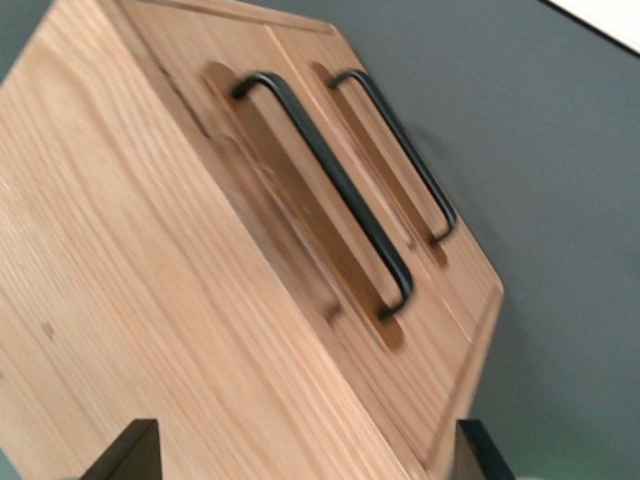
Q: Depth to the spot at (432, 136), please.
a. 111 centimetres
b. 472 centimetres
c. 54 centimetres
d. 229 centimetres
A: c
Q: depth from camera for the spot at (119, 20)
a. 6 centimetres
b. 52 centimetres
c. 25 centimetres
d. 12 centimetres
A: c
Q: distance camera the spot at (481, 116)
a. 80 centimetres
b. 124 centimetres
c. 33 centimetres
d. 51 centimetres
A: d
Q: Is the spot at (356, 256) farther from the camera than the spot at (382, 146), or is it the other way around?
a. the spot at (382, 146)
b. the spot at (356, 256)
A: a
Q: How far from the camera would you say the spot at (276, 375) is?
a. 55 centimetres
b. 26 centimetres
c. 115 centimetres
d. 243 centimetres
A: b
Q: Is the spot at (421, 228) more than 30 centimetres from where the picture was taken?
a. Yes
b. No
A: a
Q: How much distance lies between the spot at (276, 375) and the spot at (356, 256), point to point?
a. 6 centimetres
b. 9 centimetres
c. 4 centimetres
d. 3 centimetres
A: b
